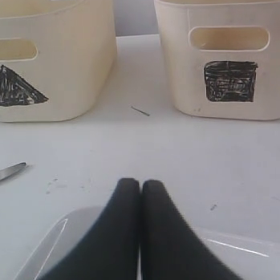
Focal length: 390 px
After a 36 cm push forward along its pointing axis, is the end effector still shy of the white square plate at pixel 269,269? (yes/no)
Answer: no
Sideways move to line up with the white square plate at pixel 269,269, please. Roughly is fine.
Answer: 0.11 m to the right
